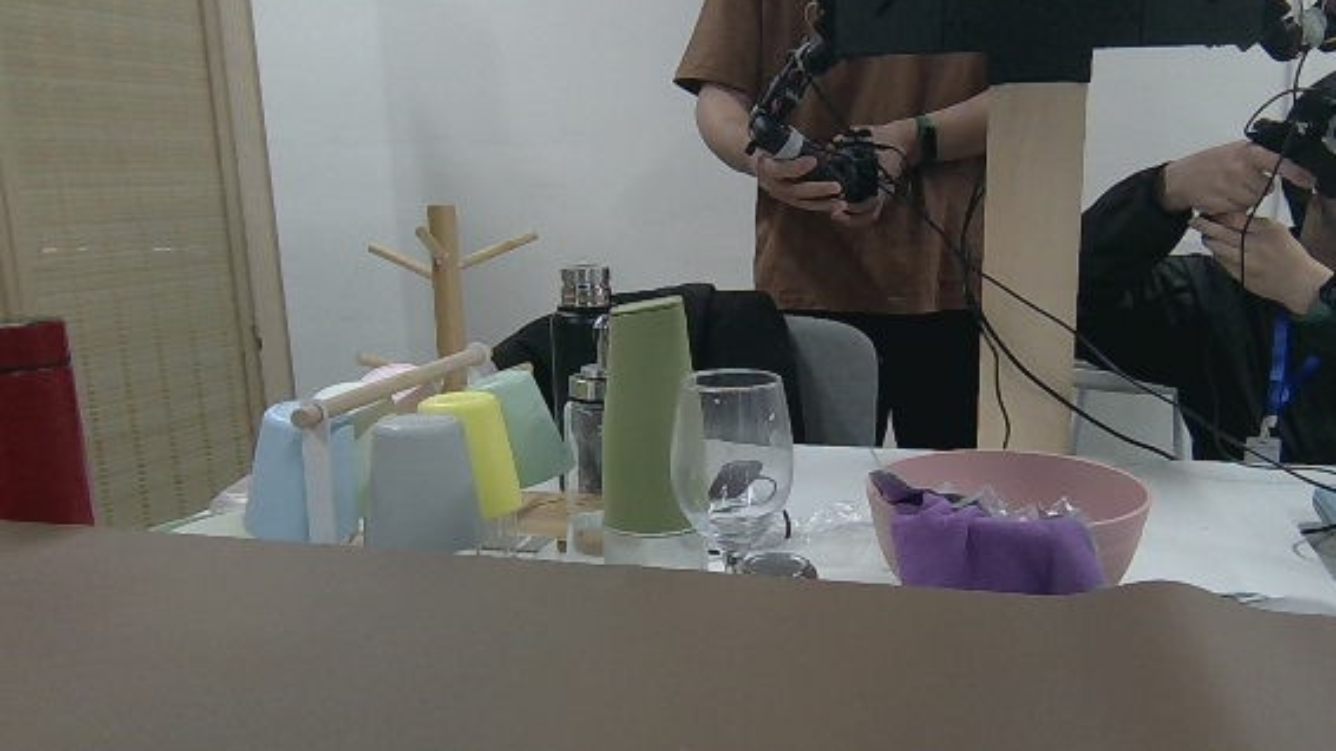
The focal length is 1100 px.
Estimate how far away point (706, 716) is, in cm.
44.3
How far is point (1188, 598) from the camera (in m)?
0.534
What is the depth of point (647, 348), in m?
0.700
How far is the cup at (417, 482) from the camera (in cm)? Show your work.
True size ≈ 6.3 cm
Opposite edges: (371, 482), (473, 482)
Size in the image = 473 - 371 = 102 px
Distance = focal length · true size / size in the image = 1100 · 6.3 / 102 = 67.9 cm
